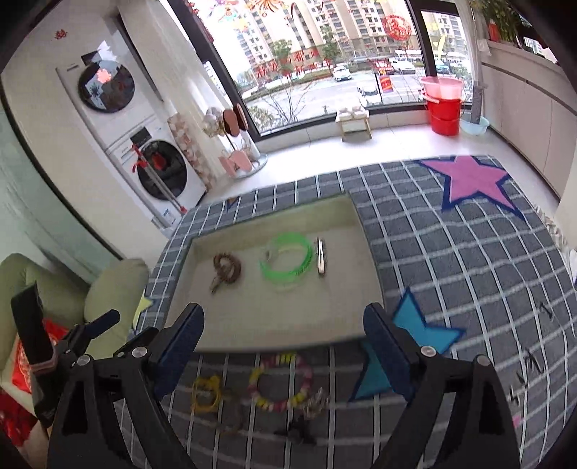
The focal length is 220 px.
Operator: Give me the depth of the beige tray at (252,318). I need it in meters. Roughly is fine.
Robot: roughly 0.27 meters
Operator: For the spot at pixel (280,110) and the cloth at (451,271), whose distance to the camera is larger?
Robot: the spot at pixel (280,110)
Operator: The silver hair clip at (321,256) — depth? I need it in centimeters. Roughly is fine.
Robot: roughly 29 centimeters
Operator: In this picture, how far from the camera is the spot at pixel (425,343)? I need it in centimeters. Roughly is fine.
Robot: roughly 17 centimeters
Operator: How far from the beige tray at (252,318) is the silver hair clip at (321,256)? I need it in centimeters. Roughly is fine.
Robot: roughly 12 centimeters
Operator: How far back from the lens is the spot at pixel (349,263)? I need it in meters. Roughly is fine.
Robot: roughly 0.27 meters
